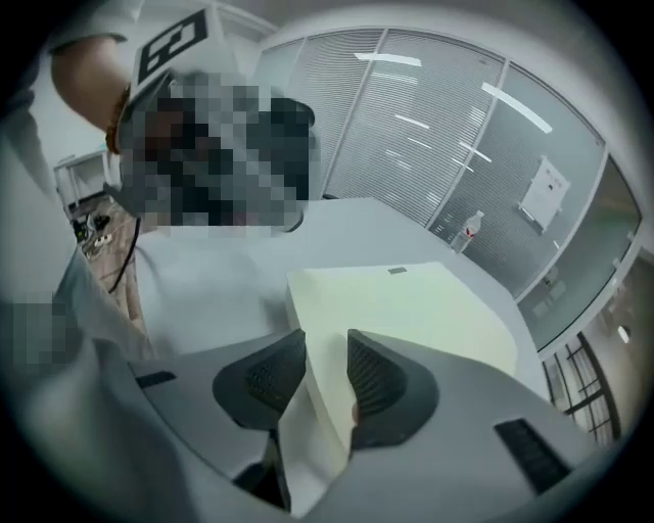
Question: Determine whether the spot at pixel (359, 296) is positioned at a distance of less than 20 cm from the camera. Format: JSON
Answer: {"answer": true}

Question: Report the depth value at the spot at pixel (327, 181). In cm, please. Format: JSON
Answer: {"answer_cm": 152.7}

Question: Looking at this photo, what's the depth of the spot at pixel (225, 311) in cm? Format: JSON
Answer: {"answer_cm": 15.4}

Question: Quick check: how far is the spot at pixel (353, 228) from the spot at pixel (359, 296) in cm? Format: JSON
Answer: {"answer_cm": 29.8}

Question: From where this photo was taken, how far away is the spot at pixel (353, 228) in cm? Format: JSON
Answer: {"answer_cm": 42.3}

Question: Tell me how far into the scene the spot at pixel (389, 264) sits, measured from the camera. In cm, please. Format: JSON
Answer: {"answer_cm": 34.0}

